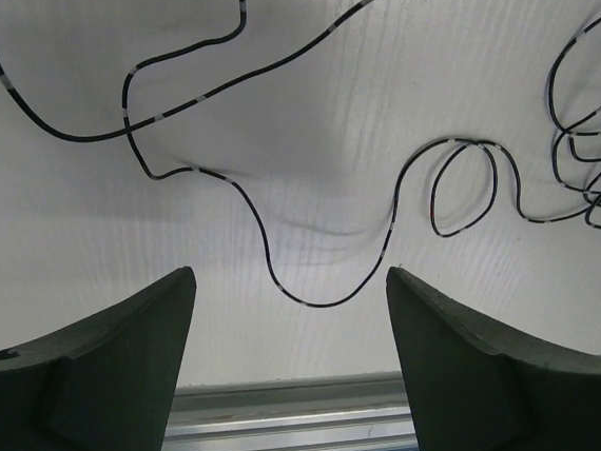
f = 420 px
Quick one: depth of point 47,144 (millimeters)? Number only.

134

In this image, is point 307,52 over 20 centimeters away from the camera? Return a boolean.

false

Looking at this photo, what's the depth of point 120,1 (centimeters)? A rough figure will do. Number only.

11

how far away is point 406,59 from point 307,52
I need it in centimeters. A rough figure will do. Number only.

3

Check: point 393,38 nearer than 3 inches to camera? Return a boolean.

false

